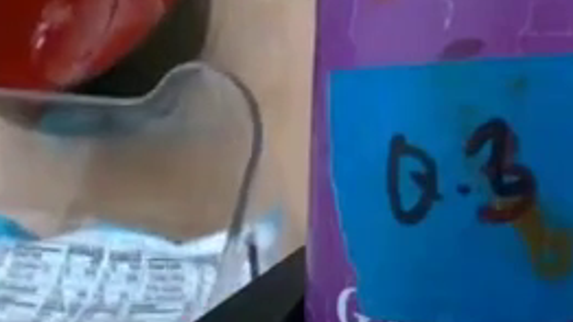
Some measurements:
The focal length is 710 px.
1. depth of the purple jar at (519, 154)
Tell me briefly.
The estimated depth of the purple jar at (519, 154) from the camera is 2.3 in.
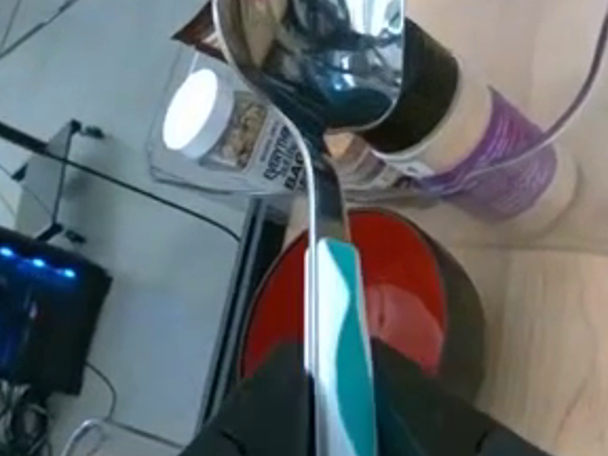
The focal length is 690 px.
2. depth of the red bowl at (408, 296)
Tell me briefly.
The estimated depth of the red bowl at (408, 296) from the camera is 11.8 in.
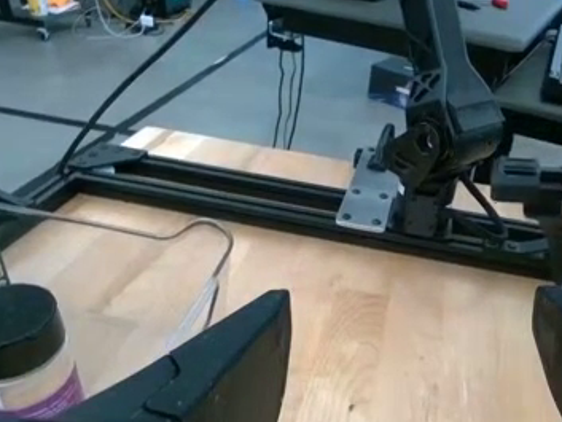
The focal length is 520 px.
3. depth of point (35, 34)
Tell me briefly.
The estimated depth of point (35, 34) from the camera is 158.7 in.
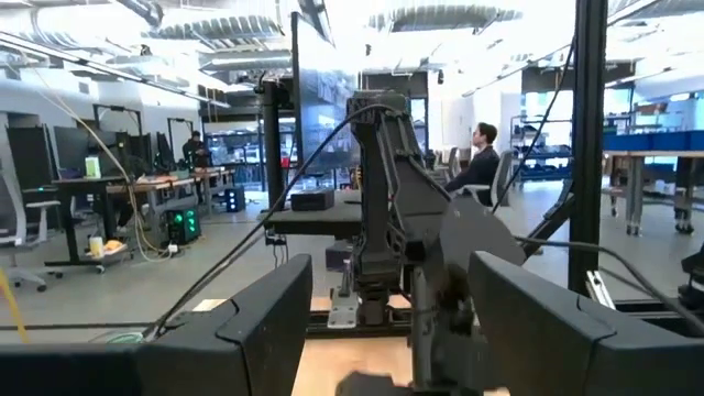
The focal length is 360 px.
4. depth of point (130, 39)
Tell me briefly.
The estimated depth of point (130, 39) from the camera is 163.6 in.
